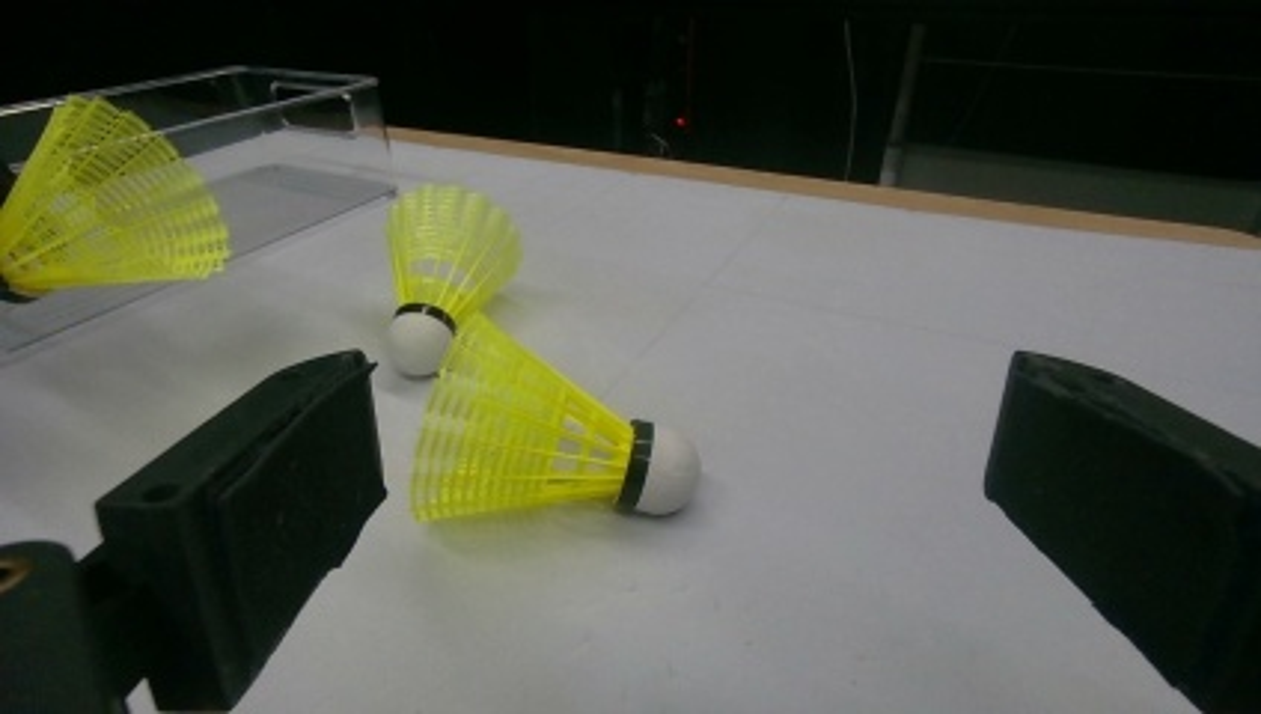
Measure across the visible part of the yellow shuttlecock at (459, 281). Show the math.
Real span: about 4.9 cm
Edge pixels: (394, 281), (507, 281)
Span in the image = 507 - 394 = 113 px
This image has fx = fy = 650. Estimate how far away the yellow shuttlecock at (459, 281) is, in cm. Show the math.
Depth = focal length * real span / span in the image = 650 * 4.9 / 113 = 28.2 cm
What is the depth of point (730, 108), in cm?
179.7
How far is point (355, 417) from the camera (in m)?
0.08
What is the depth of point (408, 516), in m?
0.20
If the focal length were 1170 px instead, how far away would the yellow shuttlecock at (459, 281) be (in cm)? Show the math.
Depth = focal length * real span / span in the image = 1170 * 4.9 / 113 = 50.7 cm
